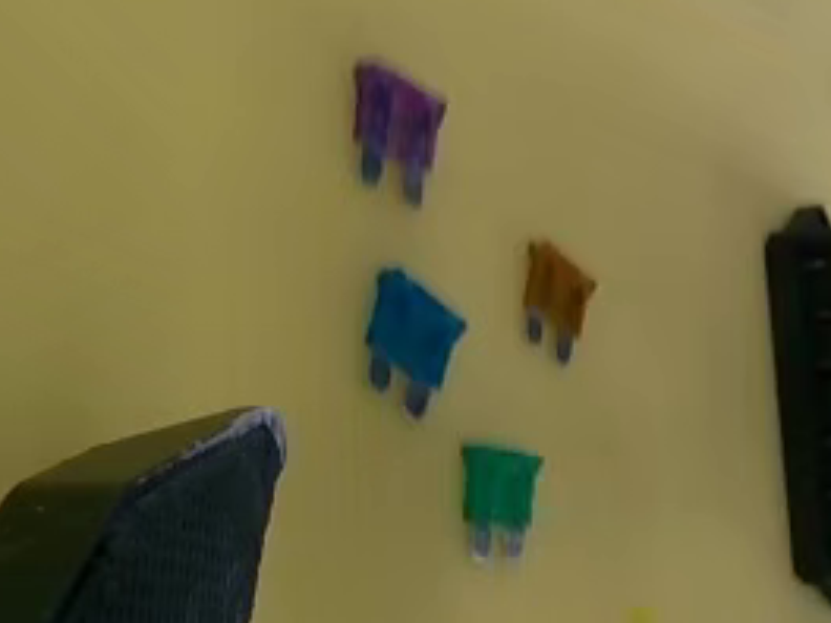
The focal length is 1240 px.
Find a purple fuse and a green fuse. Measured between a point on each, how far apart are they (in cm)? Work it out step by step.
Purple fuse: pixel (395, 121), depth: about 18.7 cm
Green fuse: pixel (502, 473), depth: about 20.0 cm
Gap in the image plane: about 5.7 cm
Depth gap = 20.0 - 18.7 = 1.3 cm
Straight-line distance = sqrt(gap in the image plane^2 + depth gap^2) = sqrt(5.7^2 + 1.3^2) = 5.8 cm
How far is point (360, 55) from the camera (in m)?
0.184
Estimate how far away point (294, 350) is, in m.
0.162
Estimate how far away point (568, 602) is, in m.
0.212
